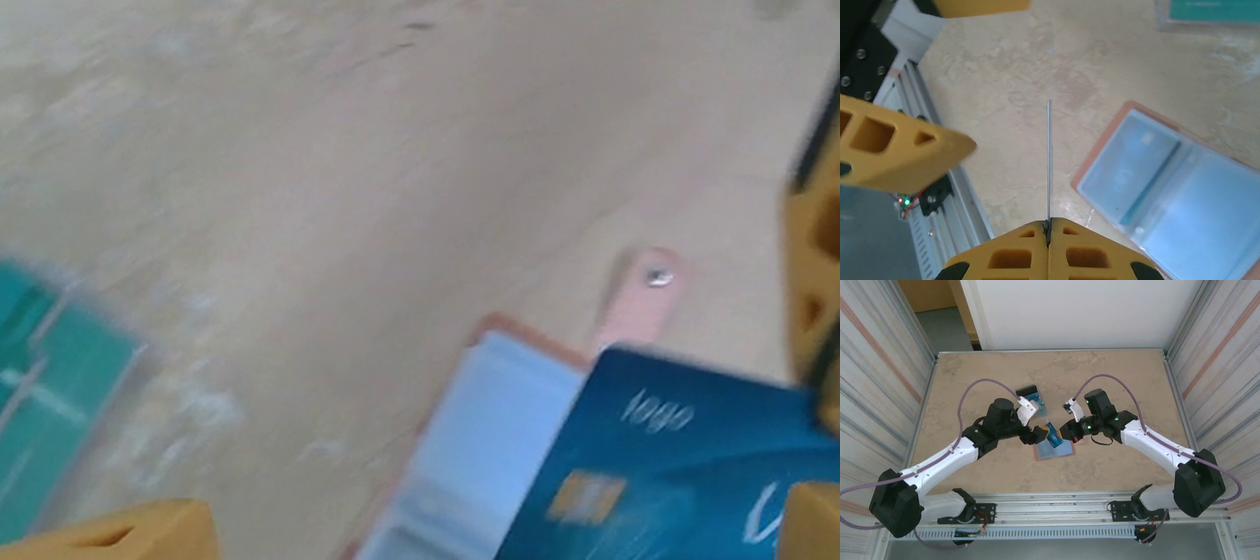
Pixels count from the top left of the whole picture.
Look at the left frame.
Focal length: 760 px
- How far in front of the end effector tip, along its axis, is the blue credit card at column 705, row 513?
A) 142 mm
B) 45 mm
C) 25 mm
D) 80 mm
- C) 25 mm
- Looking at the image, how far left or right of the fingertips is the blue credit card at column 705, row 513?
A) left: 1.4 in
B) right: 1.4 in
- B) right: 1.4 in
